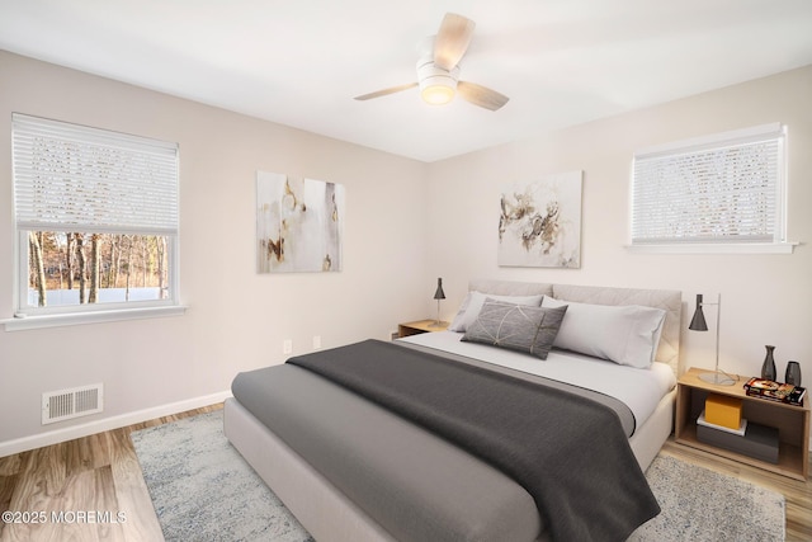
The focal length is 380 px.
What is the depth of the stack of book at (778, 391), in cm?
223.8
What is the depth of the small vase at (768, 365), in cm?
239.6
